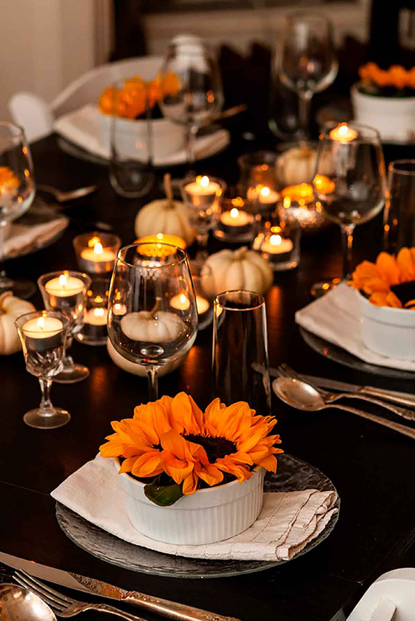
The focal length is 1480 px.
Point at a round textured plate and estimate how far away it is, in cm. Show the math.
Position in the image: (183, 565)
Edges: (93, 555), (339, 500)
Size in pixels = √((339 - 93)² + (555 - 500)²) = 252 px
True size ≈ 21.3 cm
Depth = focal length × true size / size in pixels = 1480 × 21.3 / 252 = 125.1 cm
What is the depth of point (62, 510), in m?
1.298
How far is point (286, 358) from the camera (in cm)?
164.3
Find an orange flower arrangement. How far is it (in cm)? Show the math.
Position in the image: (191, 444)
Edges: (99, 448), (280, 441)
Size in pixels = √((280 - 99)² + (448 - 441)²) = 181 px
True size ≈ 15.3 cm
Depth = focal length × true size / size in pixels = 1480 × 15.3 / 181 = 125.1 cm
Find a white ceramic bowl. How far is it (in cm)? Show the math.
Position in the image: (196, 510)
Edges: (129, 514), (261, 505)
Size in pixels = √((261 - 129)² + (514 - 505)²) = 132 px
True size ≈ 11.2 cm
Depth = focal length × true size / size in pixels = 1480 × 11.2 / 132 = 125.6 cm
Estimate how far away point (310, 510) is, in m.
1.278
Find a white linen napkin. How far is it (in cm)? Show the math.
Position in the image: (252, 543)
Edges: (51, 494), (319, 531)
Size in pixels = √((319 - 51)² + (531 - 494)²) = 271 px
True size ≈ 23.4 cm
Depth = focal length × true size / size in pixels = 1480 × 23.4 / 271 = 127.8 cm
